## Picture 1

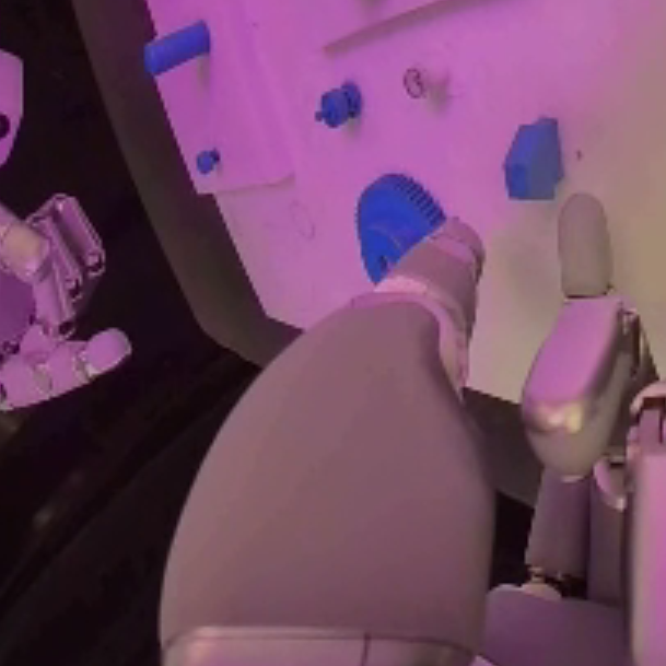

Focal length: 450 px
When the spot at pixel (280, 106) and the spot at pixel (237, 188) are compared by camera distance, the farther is the spot at pixel (237, 188).
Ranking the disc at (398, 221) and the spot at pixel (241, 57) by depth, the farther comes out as the spot at pixel (241, 57).
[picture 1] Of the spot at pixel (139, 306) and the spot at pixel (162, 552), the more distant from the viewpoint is the spot at pixel (139, 306).
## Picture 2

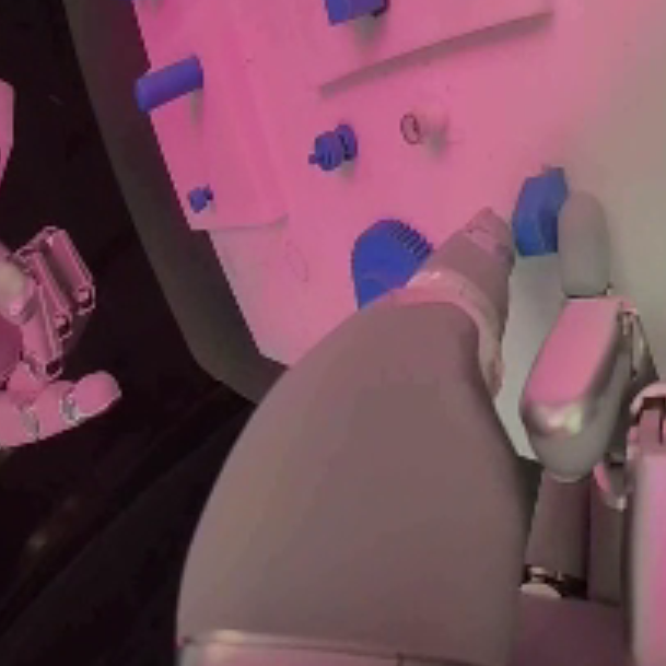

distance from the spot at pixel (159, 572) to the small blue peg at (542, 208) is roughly 98.2 cm
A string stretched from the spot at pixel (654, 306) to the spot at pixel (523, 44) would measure 8.3 cm.
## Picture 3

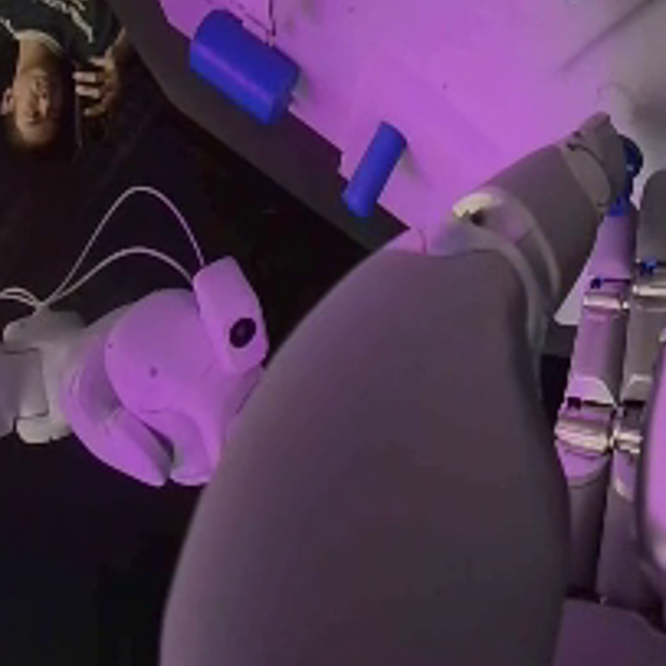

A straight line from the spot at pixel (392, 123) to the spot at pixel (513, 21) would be 11.3 cm long.
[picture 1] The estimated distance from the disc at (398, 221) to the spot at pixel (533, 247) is 6.2 cm.
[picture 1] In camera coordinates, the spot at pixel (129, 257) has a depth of 99.0 cm.
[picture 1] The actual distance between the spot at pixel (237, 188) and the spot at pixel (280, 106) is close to 9.1 cm.
